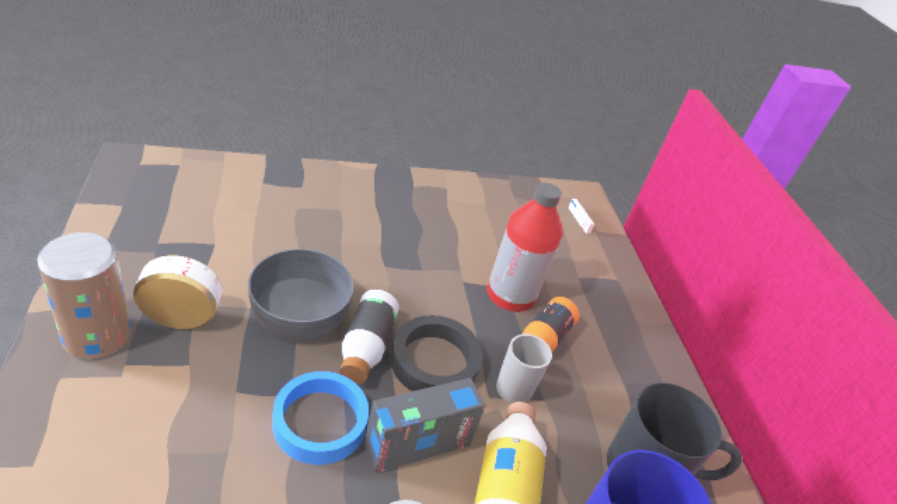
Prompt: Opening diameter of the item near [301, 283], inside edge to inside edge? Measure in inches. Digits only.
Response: 4.5

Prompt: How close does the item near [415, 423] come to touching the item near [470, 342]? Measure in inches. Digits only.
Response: 1.1

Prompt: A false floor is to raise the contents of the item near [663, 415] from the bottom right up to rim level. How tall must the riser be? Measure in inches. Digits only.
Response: 3.5

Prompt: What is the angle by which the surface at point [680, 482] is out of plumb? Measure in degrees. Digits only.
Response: 0

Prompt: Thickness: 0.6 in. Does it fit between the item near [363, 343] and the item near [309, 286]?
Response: No

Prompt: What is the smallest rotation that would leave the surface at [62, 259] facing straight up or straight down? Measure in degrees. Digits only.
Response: 0

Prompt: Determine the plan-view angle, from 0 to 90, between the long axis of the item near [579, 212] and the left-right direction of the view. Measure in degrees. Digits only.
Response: 72

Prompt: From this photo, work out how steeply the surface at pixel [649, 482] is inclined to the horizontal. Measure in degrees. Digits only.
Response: 89

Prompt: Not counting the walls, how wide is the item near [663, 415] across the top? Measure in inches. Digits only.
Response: 3.3

